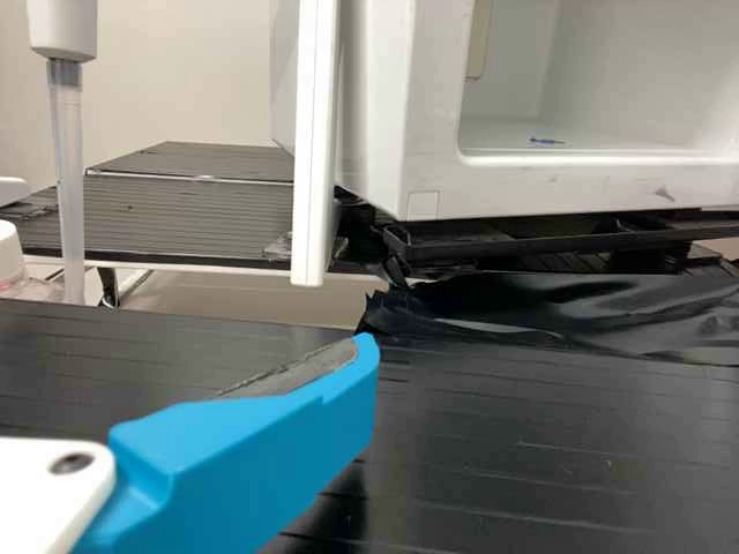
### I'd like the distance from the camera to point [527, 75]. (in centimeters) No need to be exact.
58 cm.

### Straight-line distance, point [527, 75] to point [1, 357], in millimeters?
554 mm.

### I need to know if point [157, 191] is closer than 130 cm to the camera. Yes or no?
Yes.

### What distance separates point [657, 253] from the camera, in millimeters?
397 mm.

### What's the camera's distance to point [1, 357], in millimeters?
229 mm.

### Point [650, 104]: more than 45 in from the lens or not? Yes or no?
No.

